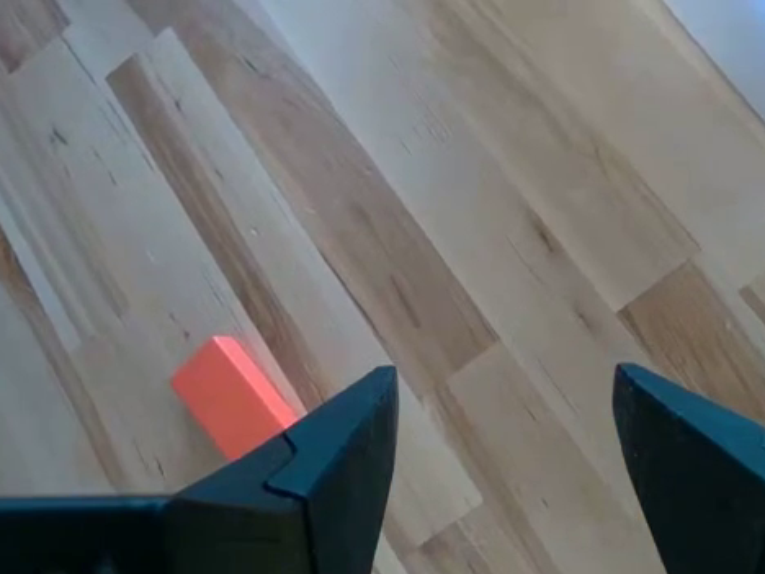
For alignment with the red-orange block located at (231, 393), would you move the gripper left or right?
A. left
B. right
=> A. left
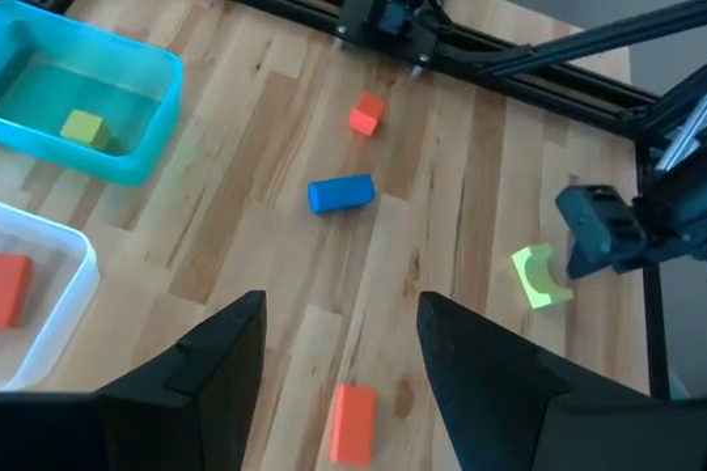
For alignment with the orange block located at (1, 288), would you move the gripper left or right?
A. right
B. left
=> B. left
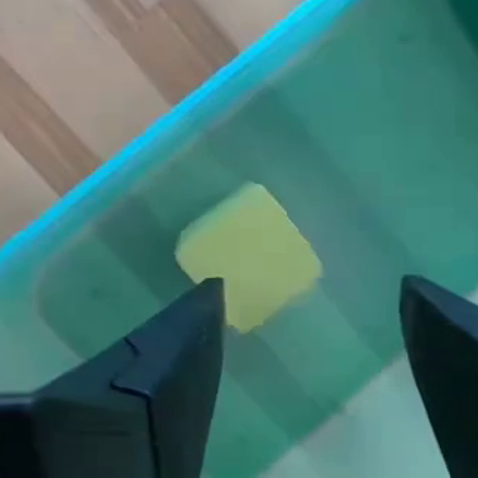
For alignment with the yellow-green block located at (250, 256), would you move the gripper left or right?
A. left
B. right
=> A. left
